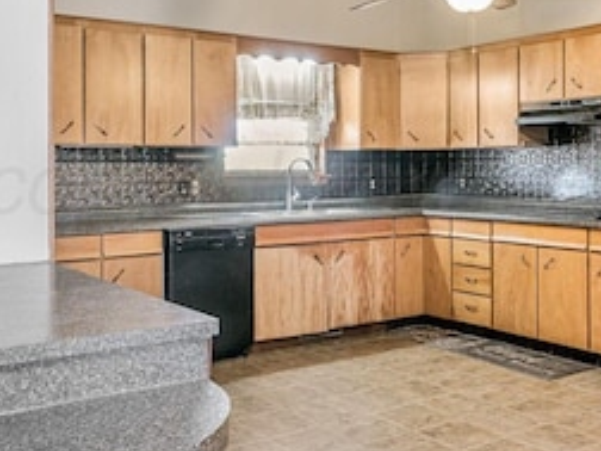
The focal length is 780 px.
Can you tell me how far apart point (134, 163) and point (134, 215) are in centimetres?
38

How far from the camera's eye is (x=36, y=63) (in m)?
3.07

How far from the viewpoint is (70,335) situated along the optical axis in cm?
185

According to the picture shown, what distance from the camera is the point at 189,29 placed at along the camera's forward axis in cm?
549

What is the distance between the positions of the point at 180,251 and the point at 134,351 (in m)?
3.26

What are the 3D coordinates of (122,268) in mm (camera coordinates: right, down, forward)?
(-1108, 262, 4934)

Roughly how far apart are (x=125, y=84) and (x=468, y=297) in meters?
3.01

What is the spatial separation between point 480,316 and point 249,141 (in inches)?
87.8

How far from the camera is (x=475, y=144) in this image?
20.6ft

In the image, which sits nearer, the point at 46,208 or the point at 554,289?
the point at 46,208

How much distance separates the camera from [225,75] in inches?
221

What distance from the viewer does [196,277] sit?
5.20 m

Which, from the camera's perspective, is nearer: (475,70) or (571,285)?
(571,285)

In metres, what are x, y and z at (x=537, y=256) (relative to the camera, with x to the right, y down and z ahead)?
(1.67, 0.21, 5.50)

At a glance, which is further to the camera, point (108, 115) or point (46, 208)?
point (108, 115)

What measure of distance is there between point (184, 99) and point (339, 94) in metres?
1.54

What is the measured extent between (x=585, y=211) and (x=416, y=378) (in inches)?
74.7

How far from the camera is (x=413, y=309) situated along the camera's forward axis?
6.40 m

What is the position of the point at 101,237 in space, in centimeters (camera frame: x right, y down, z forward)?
(-122, 7, 483)

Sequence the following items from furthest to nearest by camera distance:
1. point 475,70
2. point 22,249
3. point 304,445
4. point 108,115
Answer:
point 475,70
point 108,115
point 304,445
point 22,249

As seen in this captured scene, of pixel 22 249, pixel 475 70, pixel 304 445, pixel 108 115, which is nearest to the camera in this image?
pixel 22 249

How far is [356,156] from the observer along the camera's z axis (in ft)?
22.2

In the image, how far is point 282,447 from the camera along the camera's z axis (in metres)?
3.85
